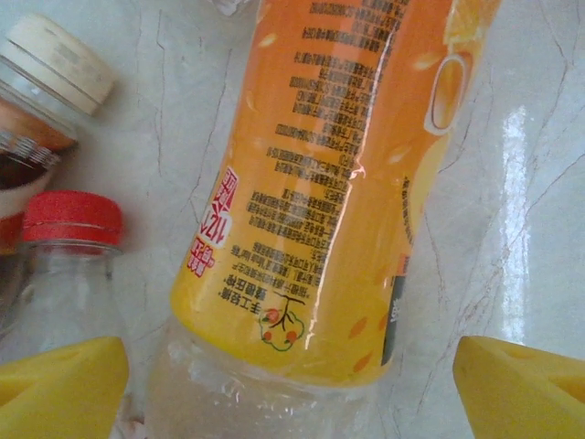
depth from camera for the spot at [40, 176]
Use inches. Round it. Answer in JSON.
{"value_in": 5}
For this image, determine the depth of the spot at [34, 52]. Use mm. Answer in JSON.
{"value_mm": 121}
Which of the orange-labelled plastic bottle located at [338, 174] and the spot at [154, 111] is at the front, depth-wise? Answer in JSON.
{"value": "orange-labelled plastic bottle located at [338, 174]"}
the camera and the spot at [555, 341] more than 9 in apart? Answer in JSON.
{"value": false}
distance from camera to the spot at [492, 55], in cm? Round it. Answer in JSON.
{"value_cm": 12}
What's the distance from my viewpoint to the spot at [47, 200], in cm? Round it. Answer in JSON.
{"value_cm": 12}
